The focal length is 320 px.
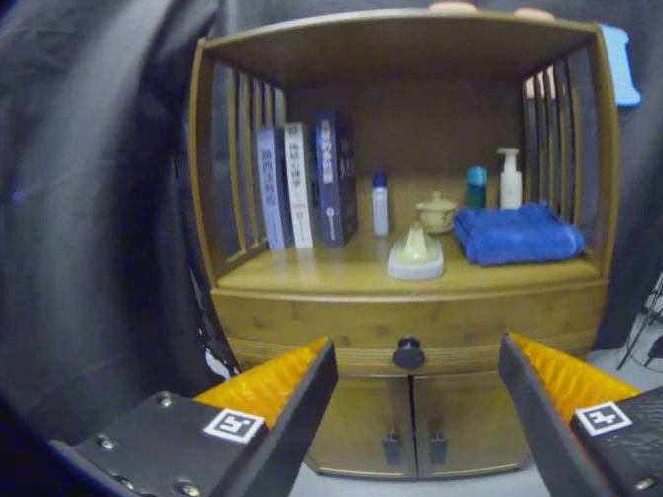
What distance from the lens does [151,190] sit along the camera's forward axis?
754 millimetres

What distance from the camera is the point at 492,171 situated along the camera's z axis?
61.1 cm

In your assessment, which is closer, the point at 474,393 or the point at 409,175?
the point at 474,393

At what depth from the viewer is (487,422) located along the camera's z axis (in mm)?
412

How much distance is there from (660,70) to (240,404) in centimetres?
119.5

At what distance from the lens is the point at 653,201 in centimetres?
57.8

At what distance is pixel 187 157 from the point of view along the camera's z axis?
805 millimetres

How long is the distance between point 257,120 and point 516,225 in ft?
1.630

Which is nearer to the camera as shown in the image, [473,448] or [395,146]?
[473,448]

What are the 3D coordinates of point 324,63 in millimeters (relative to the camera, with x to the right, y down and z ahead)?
(-34, -363, 484)

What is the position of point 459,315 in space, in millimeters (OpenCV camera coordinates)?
(146, 94, 355)

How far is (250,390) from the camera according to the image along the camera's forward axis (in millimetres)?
105

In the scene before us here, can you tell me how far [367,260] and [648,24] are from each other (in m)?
1.198

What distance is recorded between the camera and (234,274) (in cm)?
47.9

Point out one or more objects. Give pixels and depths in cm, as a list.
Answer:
- pump bottle [510,177]: 53.4 cm
- countertop [302,272]: 47.0 cm
- small white bottle [380,205]: 60.6 cm
- pale cone-shaped dish [416,256]: 40.0 cm
- folded blue towel [514,235]: 38.4 cm
- cream lidded pot [436,213]: 57.2 cm

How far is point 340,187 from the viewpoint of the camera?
56.0 centimetres

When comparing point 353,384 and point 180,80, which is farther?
point 180,80

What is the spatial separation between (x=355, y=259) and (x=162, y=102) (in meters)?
0.713
